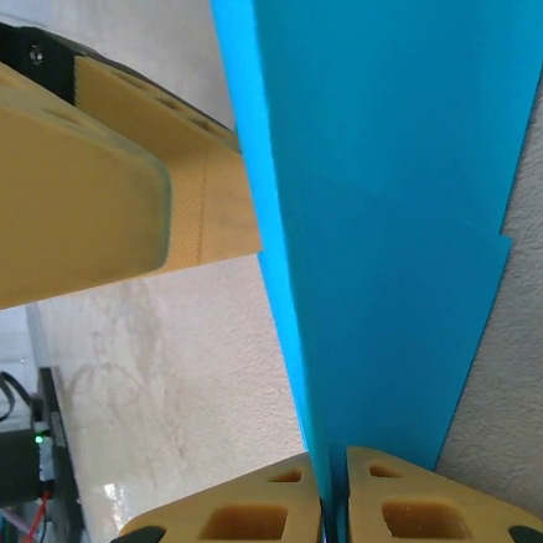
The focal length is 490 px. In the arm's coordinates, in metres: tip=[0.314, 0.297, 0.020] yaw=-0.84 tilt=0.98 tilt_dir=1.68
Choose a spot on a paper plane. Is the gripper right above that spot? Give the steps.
Paper plane: at (387, 186)
Spot straight below the gripper: (380, 459)
Offset right in the image ≈ 0.028 m
Offset up in the image ≈ 0.048 m
Image right, in the arm's axes = (cos(yaw), sin(yaw)) = (cos(-0.84), sin(-0.84)) = (0.667, -0.745)
Image up, in the arm's axes = (-sin(yaw), cos(yaw)) = (0.745, 0.667)
Move = offset right · image right + offset up · image up = 0.028 · (0.667, -0.745) + 0.048 · (0.745, 0.667) = (0.054, 0.011) m
Target = tip + move = (0.314, 0.297) + (0.054, 0.011) = (0.368, 0.308) m
Length of the move = √(0.054² + 0.011²) = 0.055 m
Lined up (within 0.02 m)? 0.055 ≥ 0.02, so no
